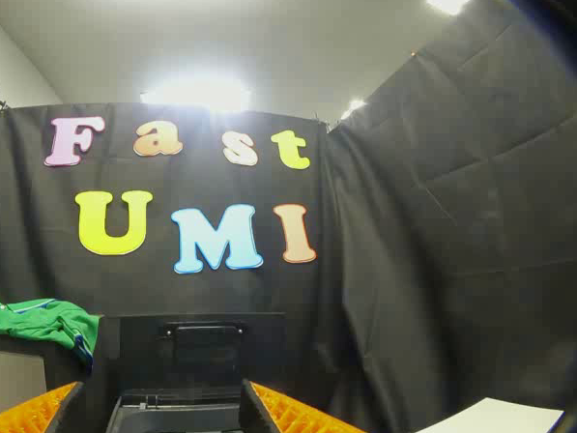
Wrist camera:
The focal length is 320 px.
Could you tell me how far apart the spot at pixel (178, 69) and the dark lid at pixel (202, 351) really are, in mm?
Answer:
Roughly 2480 millimetres
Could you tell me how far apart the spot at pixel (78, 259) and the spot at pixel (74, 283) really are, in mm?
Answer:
Roughly 113 millimetres
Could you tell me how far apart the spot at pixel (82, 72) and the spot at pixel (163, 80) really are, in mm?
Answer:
Roughly 696 millimetres
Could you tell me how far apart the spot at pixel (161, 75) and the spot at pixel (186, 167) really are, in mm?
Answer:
Roughly 1555 millimetres
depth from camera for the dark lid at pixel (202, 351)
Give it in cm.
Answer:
Roughly 56.6 centimetres
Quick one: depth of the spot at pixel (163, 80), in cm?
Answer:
Roughly 233.9 centimetres
